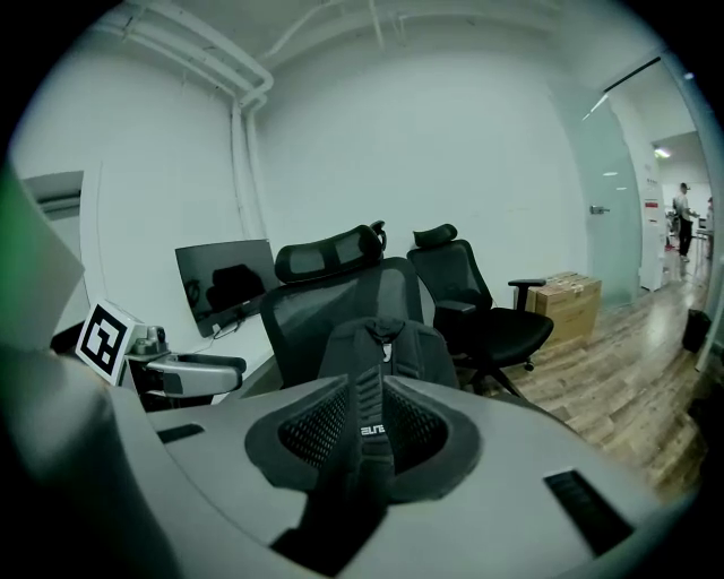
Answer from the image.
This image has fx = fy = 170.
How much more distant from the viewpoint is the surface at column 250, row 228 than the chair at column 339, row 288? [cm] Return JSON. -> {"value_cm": 70.0}
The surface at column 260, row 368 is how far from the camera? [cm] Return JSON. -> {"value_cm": 46.8}
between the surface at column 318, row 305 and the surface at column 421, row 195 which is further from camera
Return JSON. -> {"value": "surface at column 421, row 195"}
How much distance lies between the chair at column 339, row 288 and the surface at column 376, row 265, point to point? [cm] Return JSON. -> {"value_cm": 15.7}
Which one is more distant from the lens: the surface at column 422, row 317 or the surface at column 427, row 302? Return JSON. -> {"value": "surface at column 427, row 302"}
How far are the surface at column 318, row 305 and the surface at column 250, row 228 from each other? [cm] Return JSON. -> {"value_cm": 124.4}
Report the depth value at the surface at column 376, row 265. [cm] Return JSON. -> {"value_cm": 61.6}
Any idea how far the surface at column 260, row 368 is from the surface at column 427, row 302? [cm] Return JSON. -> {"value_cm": 118.9}
